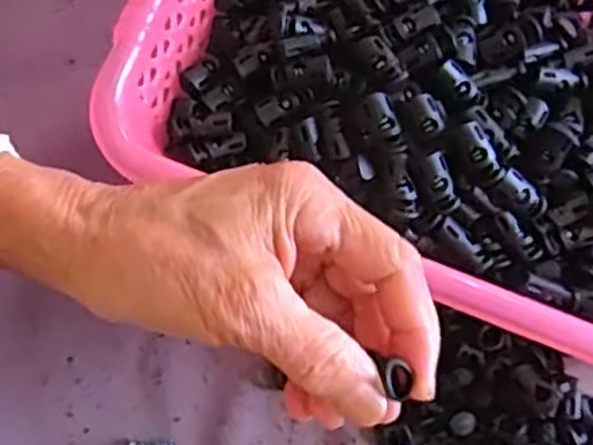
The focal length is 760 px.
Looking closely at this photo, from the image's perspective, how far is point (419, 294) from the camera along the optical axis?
0.24m

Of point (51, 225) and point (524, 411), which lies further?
point (524, 411)

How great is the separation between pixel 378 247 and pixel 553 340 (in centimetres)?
9.7

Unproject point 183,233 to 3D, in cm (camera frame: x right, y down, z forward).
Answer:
(-3.5, 0.3, 23.1)

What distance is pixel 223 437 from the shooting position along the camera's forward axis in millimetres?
349

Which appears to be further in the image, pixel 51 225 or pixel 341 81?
pixel 341 81

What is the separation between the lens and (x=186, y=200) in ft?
0.78

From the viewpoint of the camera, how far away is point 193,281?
226mm

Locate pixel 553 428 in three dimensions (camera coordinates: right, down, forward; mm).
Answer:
(110, 86, 355)

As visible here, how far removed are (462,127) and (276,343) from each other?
0.14 m

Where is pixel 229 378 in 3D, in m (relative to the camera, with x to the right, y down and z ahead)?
(-0.031, 0.069, 0.356)

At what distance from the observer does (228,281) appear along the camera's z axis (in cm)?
22.7

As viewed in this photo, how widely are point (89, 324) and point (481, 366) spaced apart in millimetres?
177

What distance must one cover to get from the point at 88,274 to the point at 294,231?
0.213 ft

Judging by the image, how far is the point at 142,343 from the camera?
1.159 ft

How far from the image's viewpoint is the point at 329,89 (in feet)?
1.11

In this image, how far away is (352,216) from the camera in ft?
0.80

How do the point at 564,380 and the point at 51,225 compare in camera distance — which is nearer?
the point at 51,225

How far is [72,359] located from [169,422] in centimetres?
5.2

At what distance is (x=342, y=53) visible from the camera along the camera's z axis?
33.8cm

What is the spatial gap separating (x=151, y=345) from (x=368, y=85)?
0.15m
